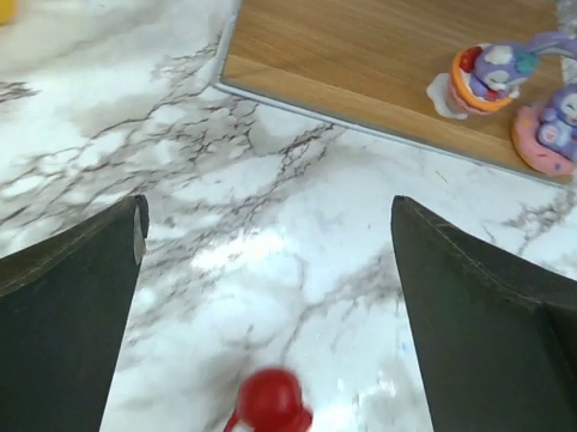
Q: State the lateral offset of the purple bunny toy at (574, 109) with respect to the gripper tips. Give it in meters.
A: right by 0.218 m
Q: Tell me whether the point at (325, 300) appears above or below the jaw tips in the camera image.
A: below
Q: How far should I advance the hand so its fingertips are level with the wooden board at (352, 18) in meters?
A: 0.236 m
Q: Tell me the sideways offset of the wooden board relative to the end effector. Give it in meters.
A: right by 0.057 m
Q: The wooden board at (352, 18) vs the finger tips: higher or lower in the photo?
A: higher
